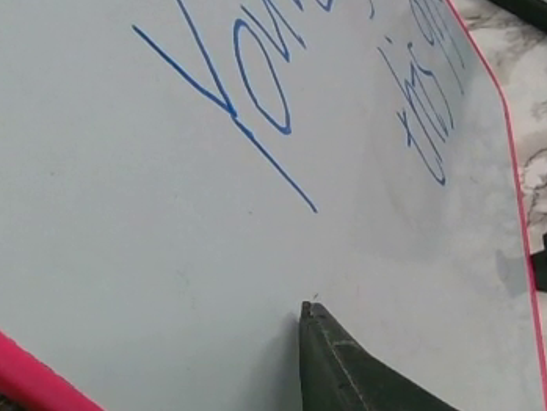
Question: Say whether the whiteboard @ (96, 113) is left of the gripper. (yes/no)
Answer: Yes.

